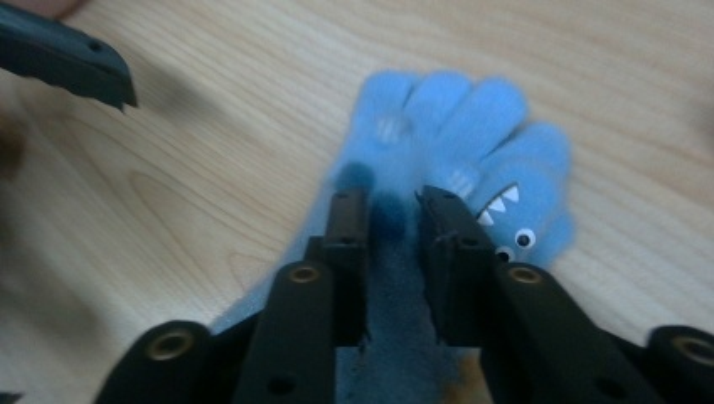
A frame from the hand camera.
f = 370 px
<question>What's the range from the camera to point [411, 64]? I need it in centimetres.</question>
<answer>15.6 cm.</answer>
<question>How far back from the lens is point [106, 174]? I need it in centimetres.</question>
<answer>15.4 cm.</answer>
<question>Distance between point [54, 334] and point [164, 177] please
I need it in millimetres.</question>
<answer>69 mm.</answer>
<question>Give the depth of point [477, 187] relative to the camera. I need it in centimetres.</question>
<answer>11.3 cm.</answer>
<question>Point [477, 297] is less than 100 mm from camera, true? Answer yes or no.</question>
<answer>Yes.</answer>
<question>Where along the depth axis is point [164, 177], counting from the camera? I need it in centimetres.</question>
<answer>15.0 cm.</answer>
